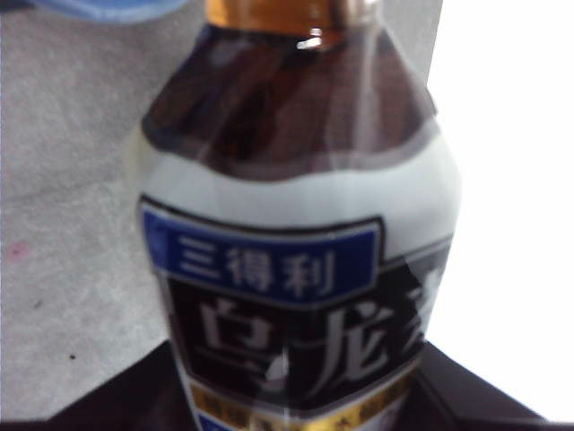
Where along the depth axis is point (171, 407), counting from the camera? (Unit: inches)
approx. 3.1 in

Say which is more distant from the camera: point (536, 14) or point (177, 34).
point (536, 14)

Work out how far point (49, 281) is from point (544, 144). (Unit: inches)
approx. 22.3 in

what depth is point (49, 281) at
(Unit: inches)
approx. 8.9 in

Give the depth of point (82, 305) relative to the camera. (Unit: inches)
approx. 9.9 in

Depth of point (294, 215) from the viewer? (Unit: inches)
approx. 2.5 in

